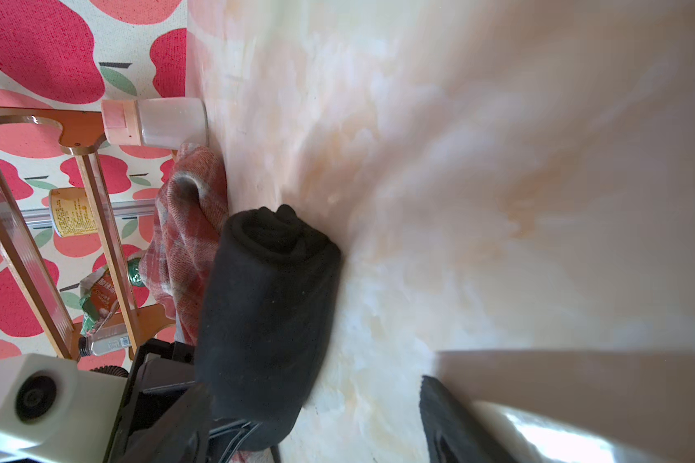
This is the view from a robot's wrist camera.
How far does the hand have to reach forward to get level with the black skirt at <270, 308>? In meters, please.
Roughly 0.035 metres.
teleop check: sideways distance from claw to the black skirt at <270, 308>? In meters, please.
Looks like 0.019 metres left.
In the wrist cam, what up/down offset separates the end effector's pointing axis from the black skirt at <270, 308>? In meters, please.
Looks like 0.008 metres up.
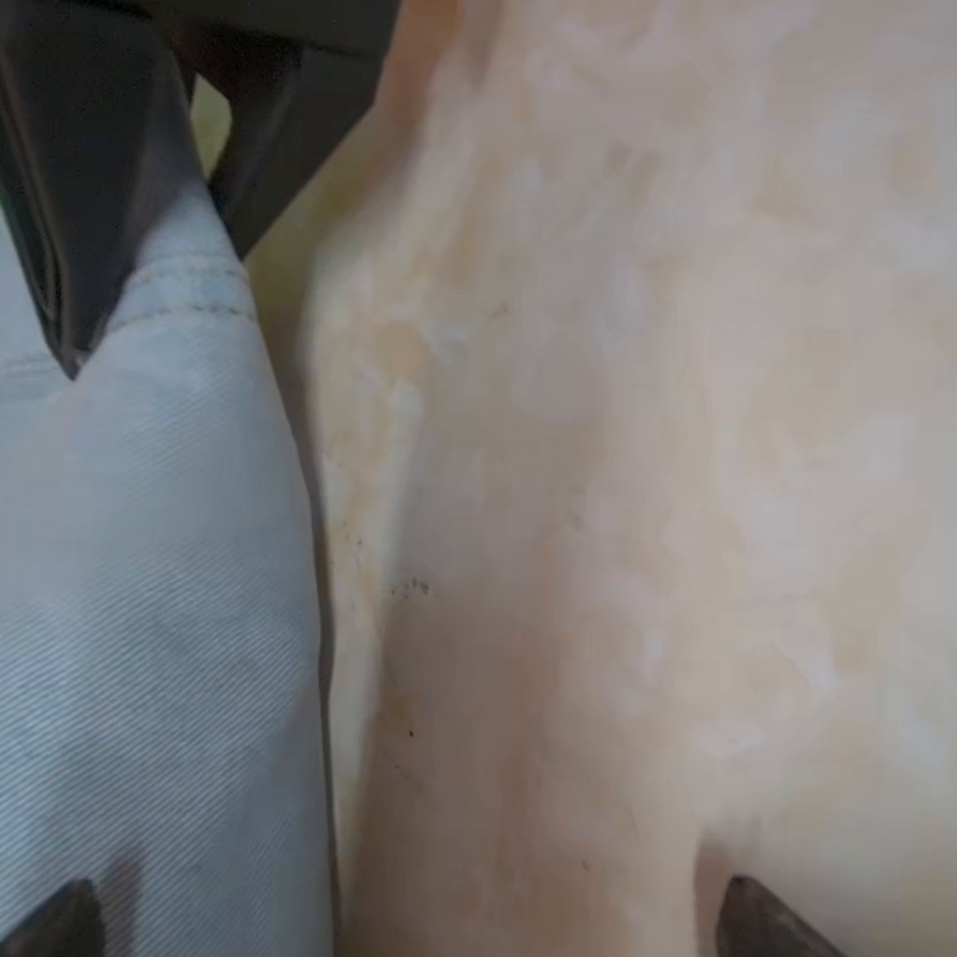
How far does the hand have to reach forward to get level with the denim at <107, 603>? In meters, please.
Roughly 0.032 metres.
teleop check: sideways distance from claw to the denim at <107, 603>? In meters, please.
Looks like 0.054 metres left.
In the wrist cam, what up/down offset separates the end effector's pointing axis from the denim at <107, 603>? In meters, please.
Looks like 0.031 metres up.
